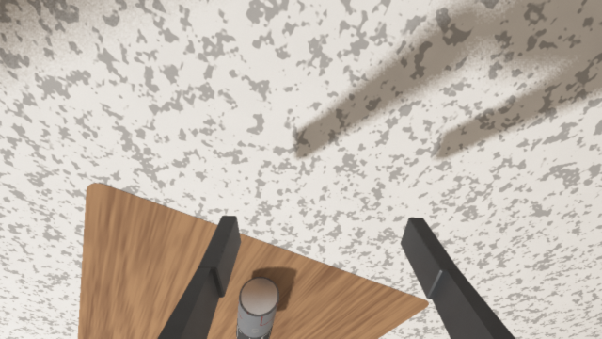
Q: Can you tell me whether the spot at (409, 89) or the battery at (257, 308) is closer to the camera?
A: The spot at (409, 89).
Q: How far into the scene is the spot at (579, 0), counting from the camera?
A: 0.097 m.
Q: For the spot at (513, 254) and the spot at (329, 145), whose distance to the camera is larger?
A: The spot at (513, 254).
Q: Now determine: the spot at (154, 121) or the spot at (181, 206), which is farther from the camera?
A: The spot at (181, 206).
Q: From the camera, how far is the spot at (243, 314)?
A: 0.174 m.
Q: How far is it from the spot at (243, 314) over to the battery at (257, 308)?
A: 0.012 m.
